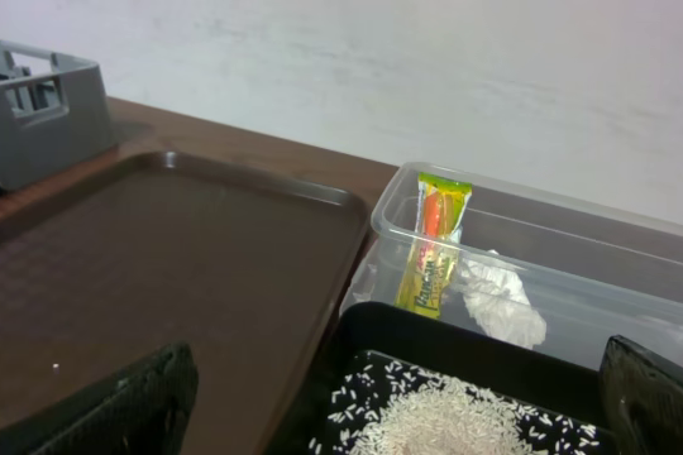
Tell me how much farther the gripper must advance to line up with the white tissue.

20.1 cm.

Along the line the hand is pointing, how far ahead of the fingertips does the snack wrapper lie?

25.8 cm.

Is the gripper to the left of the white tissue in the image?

Yes.

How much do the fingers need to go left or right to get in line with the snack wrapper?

4.6 cm right.

